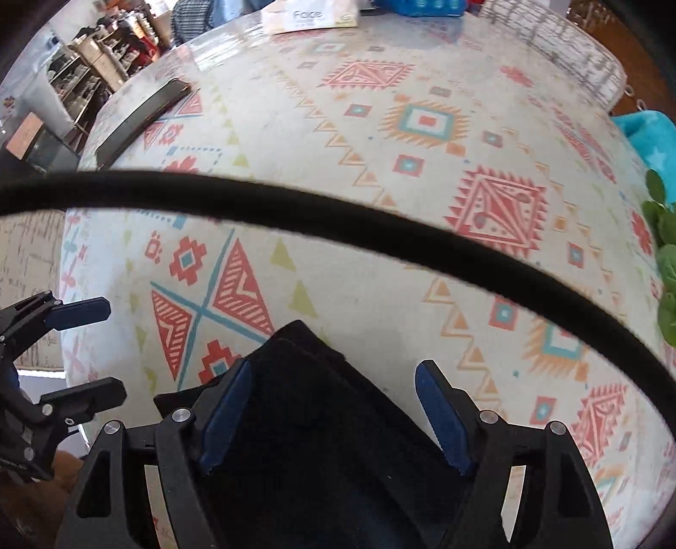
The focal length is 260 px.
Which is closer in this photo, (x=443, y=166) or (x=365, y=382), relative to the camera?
(x=365, y=382)

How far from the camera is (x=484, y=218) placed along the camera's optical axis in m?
0.152

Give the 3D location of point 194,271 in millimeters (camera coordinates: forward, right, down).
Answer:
(159, -97, -3)

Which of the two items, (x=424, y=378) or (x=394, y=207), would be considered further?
(x=394, y=207)

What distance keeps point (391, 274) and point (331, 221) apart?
0.158 feet

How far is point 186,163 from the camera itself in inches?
7.58

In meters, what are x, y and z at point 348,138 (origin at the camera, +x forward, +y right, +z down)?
(0.180, 0.008, -0.103)

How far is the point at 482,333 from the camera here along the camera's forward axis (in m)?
0.131

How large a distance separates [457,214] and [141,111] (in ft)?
1.304

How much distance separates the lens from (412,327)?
0.137 metres

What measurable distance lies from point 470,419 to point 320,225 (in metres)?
0.129

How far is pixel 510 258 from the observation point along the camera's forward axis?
142 mm

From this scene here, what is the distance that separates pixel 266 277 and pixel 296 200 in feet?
0.175

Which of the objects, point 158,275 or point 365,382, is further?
point 158,275

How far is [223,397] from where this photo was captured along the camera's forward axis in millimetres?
82

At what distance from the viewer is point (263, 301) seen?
0.486ft

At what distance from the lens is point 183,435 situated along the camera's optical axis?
59 millimetres

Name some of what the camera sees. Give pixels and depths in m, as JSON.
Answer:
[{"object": "pants", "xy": [320, 425], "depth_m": 0.124}]
